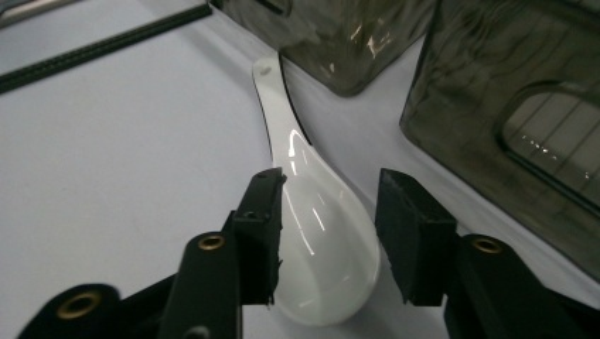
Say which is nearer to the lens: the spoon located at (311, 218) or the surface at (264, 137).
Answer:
the spoon located at (311, 218)
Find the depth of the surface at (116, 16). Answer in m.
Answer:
0.207 m
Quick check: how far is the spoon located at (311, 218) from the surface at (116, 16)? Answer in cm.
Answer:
20.7 cm
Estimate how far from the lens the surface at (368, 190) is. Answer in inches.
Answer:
5.2 in
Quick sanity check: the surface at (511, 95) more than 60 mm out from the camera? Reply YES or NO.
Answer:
YES
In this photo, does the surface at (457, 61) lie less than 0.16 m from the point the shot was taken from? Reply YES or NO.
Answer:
YES
